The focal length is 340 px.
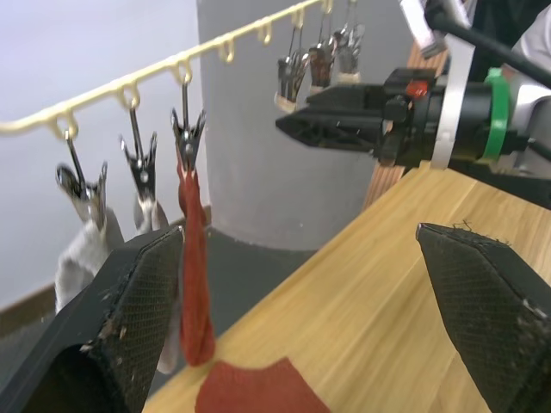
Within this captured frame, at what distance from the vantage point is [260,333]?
32.5 cm

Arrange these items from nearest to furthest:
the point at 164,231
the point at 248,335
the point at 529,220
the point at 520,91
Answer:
the point at 164,231 < the point at 520,91 < the point at 248,335 < the point at 529,220

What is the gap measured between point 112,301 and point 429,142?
0.620 ft

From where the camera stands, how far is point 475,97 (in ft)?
0.601

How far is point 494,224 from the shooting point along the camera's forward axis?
451 mm

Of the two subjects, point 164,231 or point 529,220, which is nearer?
point 164,231

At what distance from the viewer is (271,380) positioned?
29.1 cm

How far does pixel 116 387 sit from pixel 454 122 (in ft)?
0.646

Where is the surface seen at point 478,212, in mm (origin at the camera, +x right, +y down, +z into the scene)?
(295, 11, 471)

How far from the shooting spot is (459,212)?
1.539ft

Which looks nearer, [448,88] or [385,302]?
[448,88]

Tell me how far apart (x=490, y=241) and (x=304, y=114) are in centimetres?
15.5

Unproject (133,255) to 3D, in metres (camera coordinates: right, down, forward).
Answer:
(-0.030, 0.011, 0.074)

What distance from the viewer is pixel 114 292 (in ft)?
0.212

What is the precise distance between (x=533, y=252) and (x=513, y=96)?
1.068ft

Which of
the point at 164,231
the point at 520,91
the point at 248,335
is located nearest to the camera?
the point at 164,231

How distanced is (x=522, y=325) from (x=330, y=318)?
29.0 cm

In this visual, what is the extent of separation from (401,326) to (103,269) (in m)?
0.324

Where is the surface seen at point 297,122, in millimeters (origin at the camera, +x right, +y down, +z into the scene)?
(17, -53, 217)

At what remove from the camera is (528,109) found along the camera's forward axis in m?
0.180

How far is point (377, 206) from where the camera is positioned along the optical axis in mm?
478

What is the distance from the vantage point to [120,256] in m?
0.075

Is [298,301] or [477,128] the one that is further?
[298,301]
